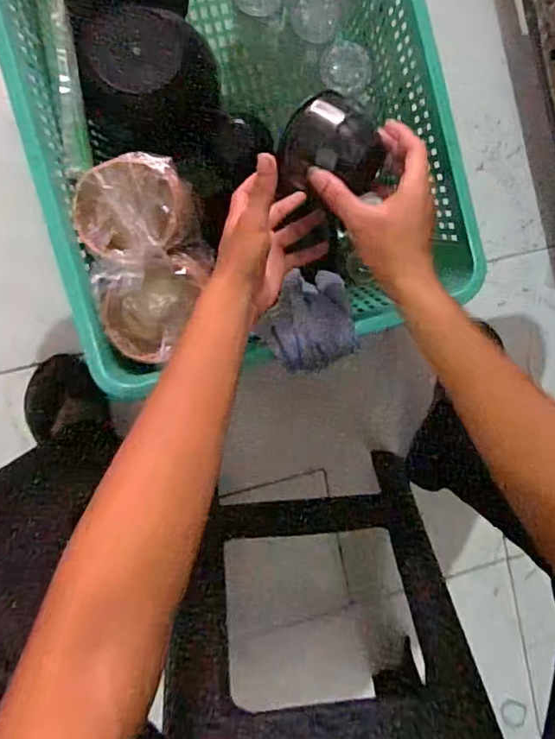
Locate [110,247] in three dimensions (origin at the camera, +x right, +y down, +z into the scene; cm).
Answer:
(-16.5, -13.0, 54.0)

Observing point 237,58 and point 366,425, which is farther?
point 366,425

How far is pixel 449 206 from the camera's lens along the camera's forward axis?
545 mm

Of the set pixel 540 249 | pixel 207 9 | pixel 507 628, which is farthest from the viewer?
pixel 507 628

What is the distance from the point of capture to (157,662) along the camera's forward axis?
35.4 cm

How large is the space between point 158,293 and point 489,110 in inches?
23.21

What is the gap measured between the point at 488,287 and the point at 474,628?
586 millimetres

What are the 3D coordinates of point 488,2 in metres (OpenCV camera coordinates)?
(0.336, -0.583, 0.710)

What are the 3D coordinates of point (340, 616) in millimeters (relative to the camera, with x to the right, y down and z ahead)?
(108, 361, 969)

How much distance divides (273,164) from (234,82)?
0.413 m

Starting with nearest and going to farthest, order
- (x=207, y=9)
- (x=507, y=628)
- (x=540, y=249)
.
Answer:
(x=207, y=9), (x=540, y=249), (x=507, y=628)

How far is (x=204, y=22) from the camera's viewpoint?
0.710 metres

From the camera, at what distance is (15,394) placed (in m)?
0.870

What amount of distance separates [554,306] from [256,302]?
2.043 feet

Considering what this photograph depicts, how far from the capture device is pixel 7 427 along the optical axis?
34.86 inches

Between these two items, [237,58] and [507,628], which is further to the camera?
[507,628]

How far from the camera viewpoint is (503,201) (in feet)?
2.652

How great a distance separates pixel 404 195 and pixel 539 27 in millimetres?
432

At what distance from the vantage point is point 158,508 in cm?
36.2

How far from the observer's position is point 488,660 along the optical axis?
1.019 meters

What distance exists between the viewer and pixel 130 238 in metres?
0.535

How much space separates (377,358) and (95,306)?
19.71 inches
